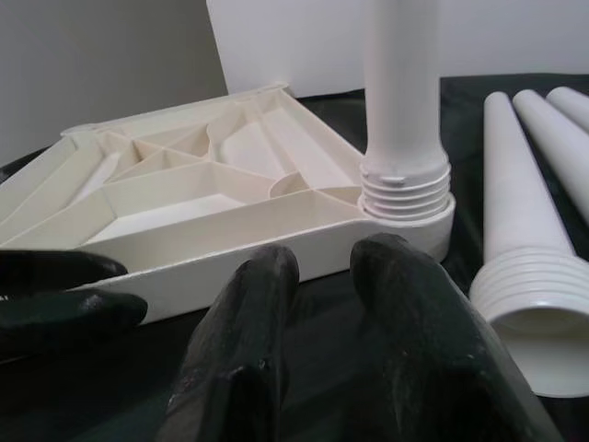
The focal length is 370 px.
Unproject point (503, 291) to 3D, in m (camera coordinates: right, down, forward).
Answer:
(0.066, 0.024, 0.116)

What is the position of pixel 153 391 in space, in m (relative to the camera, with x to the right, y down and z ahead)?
(-0.055, 0.069, 0.146)

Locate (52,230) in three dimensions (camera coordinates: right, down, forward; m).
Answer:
(-0.166, 0.011, 0.256)

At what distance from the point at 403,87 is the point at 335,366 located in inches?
4.65

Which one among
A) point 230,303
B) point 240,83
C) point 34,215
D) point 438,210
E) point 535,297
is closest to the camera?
point 230,303

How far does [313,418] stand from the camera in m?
0.126

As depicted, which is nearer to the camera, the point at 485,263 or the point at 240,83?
the point at 485,263

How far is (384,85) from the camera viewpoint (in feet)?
0.535

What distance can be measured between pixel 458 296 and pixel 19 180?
0.381 meters

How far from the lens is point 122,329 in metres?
0.168

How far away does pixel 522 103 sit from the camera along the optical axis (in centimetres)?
34.1

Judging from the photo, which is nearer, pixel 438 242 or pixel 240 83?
pixel 438 242

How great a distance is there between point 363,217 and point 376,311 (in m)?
0.106

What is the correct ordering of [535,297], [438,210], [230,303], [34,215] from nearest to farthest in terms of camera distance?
[230,303] < [535,297] < [438,210] < [34,215]

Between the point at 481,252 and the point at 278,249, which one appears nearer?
the point at 278,249

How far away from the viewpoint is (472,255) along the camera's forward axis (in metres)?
0.192

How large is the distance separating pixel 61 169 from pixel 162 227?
0.206 metres

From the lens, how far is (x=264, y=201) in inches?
8.62

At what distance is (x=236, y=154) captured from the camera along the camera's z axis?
389 millimetres

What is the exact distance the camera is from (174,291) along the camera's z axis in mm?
178

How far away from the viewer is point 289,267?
0.296 feet

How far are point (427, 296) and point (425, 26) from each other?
0.405ft

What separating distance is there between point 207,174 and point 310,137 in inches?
4.55
